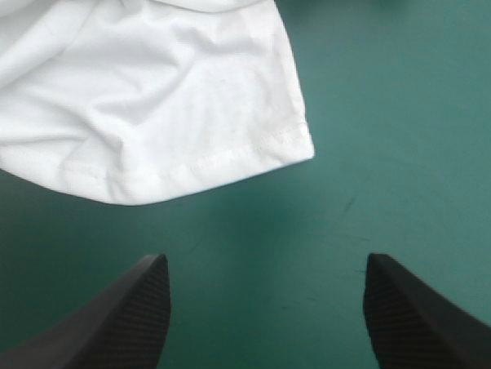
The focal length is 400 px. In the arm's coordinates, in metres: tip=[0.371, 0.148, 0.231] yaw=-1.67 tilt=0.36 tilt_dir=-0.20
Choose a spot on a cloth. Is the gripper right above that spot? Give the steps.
Cloth: at (136, 101)
Spot straight below the gripper: (252, 225)
Error right in the image ≈ -0.074 m
Error up in the image ≈ 0.077 m
Image right, in the arm's axes = (cos(yaw), sin(yaw)) = (cos(-1.67), sin(-1.67)) = (-0.099, -0.995)
Image up, in the arm's axes = (-sin(yaw), cos(yaw)) = (0.995, -0.099)
Move = error right × image right + error up × image up = -0.074 × (-0.099, -0.995) + 0.077 × (0.995, -0.099) = (0.084, 0.066) m
New position = tip + move = (0.371, 0.148) + (0.084, 0.066) = (0.455, 0.214) m
Distance to move = √(0.084² + 0.066²) = 0.107 m
Lined up (within 0.02 m)? 0.107 ≥ 0.02, so no
